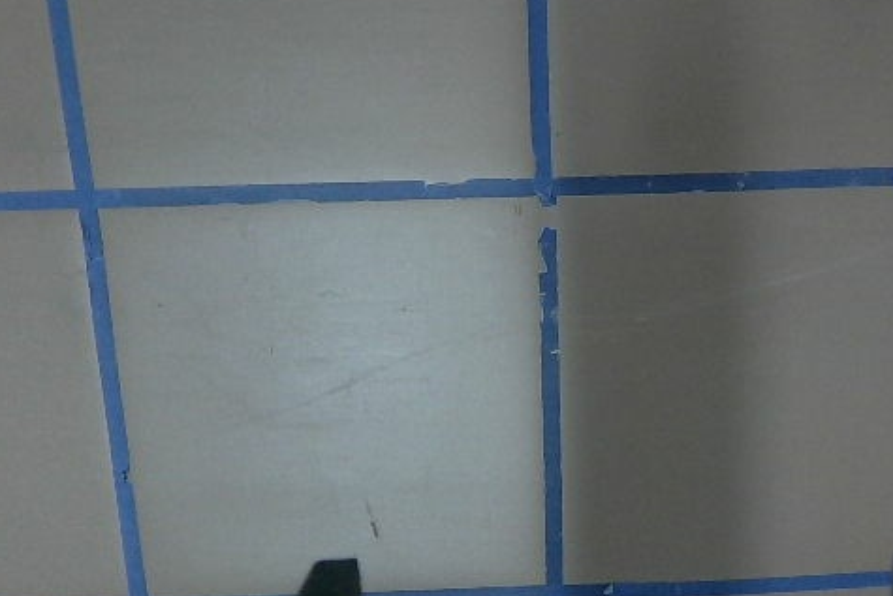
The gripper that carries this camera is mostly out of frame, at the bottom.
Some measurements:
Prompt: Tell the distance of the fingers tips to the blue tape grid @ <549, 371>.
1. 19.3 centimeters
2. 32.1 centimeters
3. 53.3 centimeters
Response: 2

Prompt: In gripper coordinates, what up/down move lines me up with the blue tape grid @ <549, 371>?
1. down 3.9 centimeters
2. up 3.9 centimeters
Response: 1

